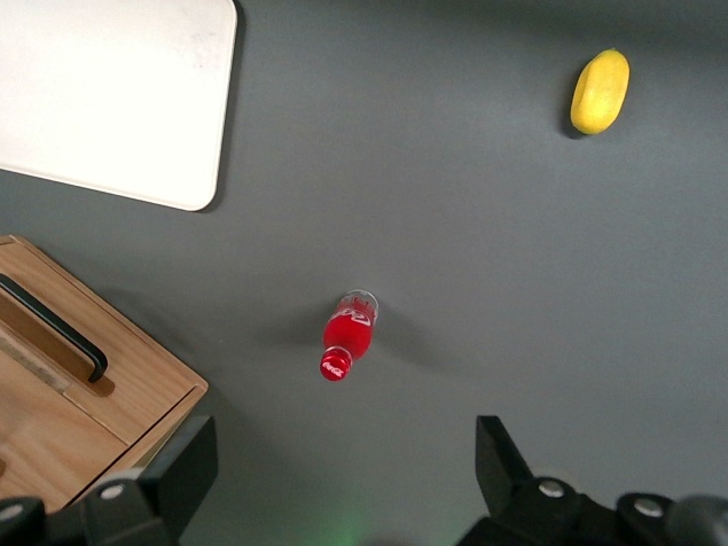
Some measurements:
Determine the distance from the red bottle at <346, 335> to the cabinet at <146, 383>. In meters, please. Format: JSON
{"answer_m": 0.287}
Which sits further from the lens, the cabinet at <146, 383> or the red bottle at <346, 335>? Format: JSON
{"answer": "cabinet"}
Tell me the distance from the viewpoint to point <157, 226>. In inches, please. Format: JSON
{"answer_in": 23.5}
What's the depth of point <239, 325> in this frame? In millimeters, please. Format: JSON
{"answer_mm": 617}
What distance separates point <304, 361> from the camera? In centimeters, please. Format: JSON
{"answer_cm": 62.0}
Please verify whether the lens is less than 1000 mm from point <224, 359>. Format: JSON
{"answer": true}
